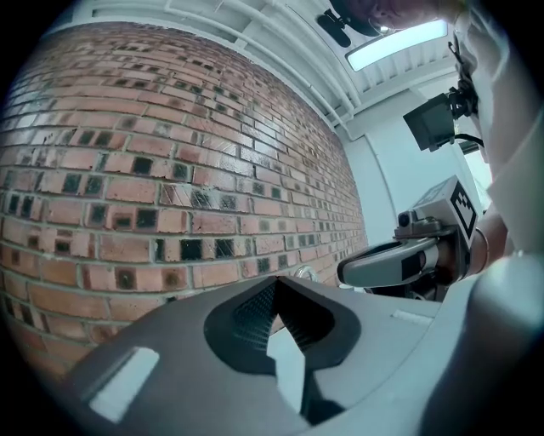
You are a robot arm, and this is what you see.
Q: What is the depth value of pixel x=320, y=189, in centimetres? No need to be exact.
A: 71 cm
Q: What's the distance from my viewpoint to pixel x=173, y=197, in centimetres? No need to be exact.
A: 24 cm
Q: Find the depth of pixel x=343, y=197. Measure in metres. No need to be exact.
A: 0.98 m
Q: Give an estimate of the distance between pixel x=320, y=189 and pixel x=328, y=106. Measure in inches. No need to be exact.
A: 49 in
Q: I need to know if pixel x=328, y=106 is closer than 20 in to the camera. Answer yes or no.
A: no
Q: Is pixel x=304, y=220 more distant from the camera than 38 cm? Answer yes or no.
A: yes
